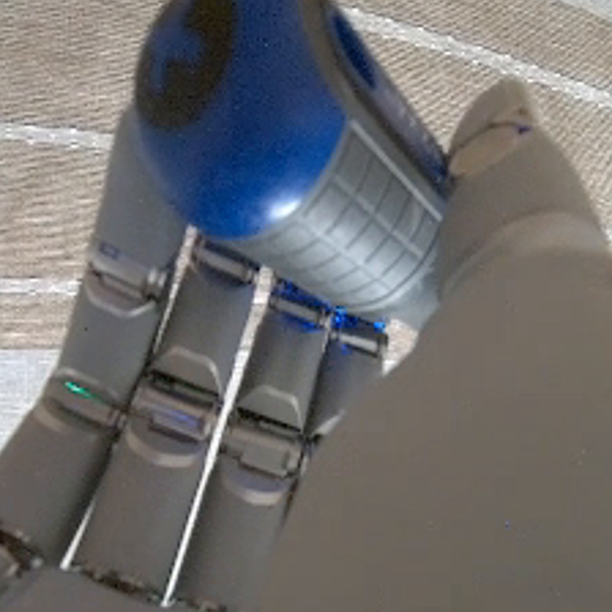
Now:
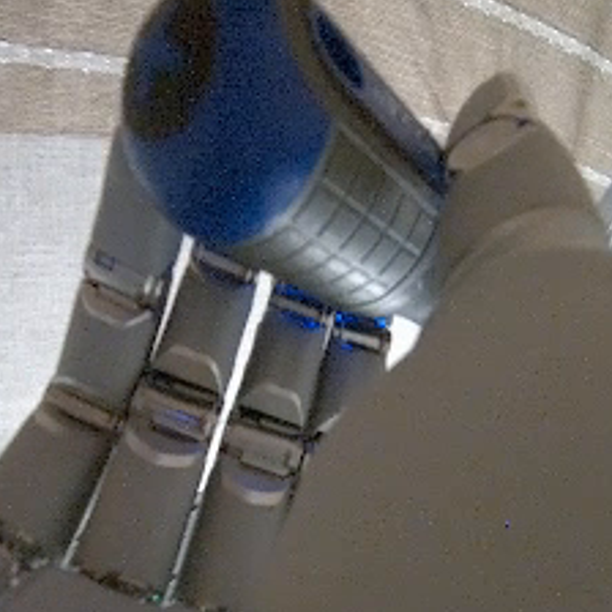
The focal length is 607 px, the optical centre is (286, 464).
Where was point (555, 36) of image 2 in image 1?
out of view
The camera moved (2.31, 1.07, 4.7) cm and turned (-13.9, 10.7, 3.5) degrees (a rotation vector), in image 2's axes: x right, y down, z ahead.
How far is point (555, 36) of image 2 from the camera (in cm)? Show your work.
Match in image 1: out of view, so can't triangulate
Depth: about 67.3 cm
